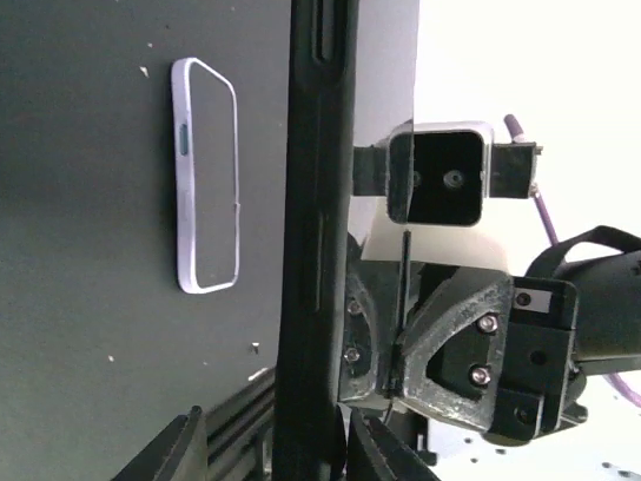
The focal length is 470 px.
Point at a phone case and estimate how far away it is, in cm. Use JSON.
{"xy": [310, 436], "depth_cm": 9.1}
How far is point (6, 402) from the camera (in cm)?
18.2
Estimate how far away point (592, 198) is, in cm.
67.3
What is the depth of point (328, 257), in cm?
8.2
